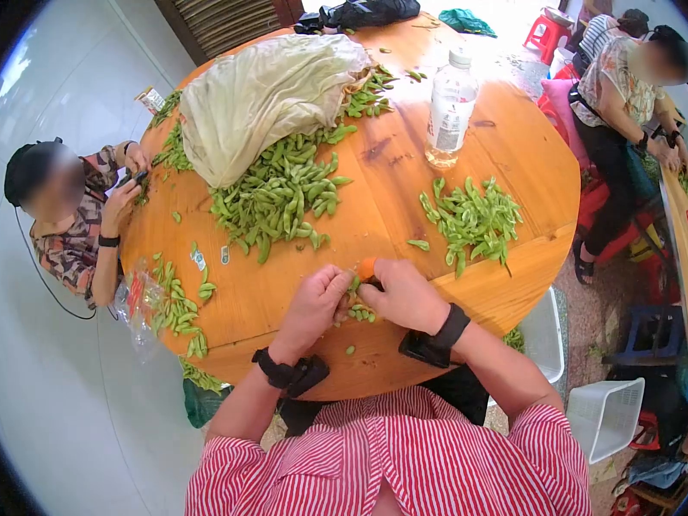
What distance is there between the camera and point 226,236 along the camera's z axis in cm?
44.3

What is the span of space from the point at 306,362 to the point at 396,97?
0.53m

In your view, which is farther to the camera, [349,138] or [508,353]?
[349,138]

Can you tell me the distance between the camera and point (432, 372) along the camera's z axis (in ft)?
1.11

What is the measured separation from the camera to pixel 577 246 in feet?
3.10

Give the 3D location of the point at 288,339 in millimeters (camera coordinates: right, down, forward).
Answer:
(-65, 95, 292)

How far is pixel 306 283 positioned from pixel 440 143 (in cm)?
28.5

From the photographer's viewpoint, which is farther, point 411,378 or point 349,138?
point 349,138

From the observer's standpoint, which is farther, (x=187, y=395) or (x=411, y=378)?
(x=187, y=395)

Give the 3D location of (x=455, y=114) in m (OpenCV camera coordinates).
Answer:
(0.145, -0.191, 0.289)

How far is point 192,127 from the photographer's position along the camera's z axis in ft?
1.37

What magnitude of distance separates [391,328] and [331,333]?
0.09m

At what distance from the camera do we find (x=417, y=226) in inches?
15.58

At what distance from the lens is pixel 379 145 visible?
17.62 inches

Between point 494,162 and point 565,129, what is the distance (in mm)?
854

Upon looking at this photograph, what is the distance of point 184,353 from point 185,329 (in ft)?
0.15

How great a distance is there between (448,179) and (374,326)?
10.58 inches

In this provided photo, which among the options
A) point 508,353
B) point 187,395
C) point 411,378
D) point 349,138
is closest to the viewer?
point 508,353

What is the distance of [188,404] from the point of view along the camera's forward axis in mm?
959

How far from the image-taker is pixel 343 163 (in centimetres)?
45.1

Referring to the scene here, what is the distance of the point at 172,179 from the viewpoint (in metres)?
0.52

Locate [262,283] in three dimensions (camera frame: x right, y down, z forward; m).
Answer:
(-0.130, 0.040, 0.408)

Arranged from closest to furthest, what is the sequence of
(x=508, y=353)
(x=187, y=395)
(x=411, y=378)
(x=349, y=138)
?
(x=508, y=353)
(x=411, y=378)
(x=349, y=138)
(x=187, y=395)
